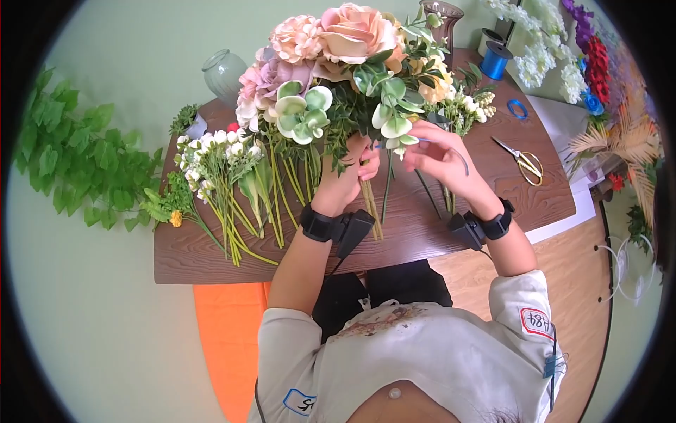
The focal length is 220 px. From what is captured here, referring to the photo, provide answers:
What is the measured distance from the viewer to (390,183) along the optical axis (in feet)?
1.317

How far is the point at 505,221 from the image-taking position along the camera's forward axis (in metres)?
0.227

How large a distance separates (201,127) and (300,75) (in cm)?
57.5

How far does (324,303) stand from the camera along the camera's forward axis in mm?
744

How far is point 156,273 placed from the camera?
461 mm

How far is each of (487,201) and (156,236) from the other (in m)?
0.821

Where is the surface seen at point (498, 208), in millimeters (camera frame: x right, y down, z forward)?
(204, -10, 226)

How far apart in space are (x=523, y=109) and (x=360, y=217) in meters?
0.581

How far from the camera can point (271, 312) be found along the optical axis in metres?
0.285

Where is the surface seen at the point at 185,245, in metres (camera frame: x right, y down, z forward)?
(-0.401, 0.077, 0.456)

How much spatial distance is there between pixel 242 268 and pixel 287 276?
0.593 ft

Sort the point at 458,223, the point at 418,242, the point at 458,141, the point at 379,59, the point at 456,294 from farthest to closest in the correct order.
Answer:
the point at 456,294 > the point at 418,242 > the point at 458,223 > the point at 458,141 > the point at 379,59

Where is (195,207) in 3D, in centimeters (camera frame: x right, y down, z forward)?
(-36.8, -2.4, 46.4)

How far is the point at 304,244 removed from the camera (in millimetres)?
280

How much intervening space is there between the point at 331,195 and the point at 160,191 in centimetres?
61.9

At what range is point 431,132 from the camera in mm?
215

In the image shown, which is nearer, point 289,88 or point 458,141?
point 289,88

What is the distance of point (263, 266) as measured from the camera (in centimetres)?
40.3

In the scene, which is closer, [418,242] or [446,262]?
[418,242]

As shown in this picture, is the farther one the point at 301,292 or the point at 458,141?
the point at 301,292

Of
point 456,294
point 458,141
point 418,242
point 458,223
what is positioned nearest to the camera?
point 458,141

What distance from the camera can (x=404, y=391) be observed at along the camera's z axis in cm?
15.2

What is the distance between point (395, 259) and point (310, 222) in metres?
0.186
